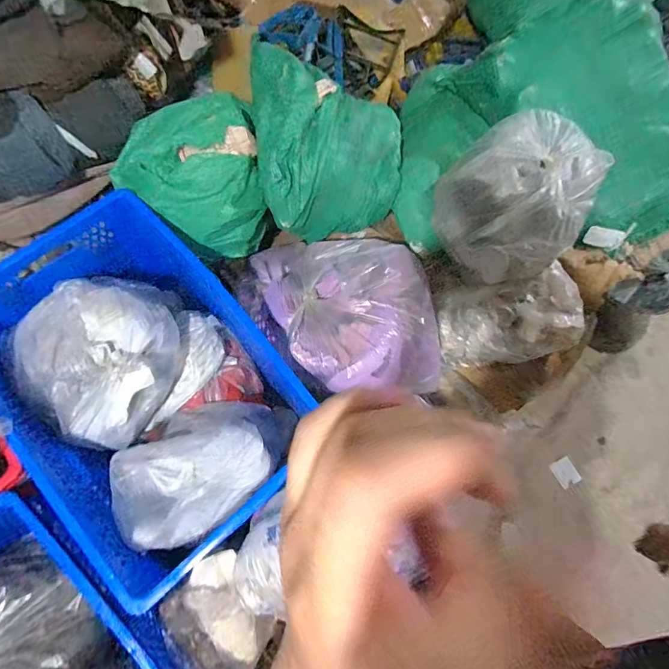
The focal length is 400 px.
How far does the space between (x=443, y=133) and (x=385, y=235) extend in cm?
39.3

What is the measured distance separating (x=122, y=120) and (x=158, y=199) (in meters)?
0.32

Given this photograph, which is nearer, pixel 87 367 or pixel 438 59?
pixel 87 367

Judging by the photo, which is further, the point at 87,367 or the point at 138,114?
the point at 138,114

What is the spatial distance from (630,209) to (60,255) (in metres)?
1.57

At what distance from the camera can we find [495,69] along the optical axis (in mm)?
1152

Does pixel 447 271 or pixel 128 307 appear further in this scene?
pixel 447 271

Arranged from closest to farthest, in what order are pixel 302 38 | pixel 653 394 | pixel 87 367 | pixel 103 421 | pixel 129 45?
1. pixel 87 367
2. pixel 103 421
3. pixel 129 45
4. pixel 302 38
5. pixel 653 394

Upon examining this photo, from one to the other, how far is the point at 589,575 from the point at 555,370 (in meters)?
0.79

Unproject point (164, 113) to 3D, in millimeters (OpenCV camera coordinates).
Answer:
(-434, -561, 1030)

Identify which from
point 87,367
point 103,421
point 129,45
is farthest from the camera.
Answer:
point 129,45

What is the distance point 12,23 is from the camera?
32.49 inches

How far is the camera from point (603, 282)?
47.99 inches

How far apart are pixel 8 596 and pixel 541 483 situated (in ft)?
4.99

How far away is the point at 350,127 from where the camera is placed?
3.547 feet

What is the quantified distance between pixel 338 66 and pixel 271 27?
25.0 centimetres

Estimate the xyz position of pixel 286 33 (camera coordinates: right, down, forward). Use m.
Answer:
(-0.155, -0.968, 1.314)

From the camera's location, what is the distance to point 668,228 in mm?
1245

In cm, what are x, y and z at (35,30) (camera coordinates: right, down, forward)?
(-63.2, -64.1, 85.4)

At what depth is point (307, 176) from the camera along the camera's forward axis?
1.01 meters

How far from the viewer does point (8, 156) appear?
39.10 inches

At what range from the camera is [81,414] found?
89.6cm

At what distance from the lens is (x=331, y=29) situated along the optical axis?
1349 millimetres
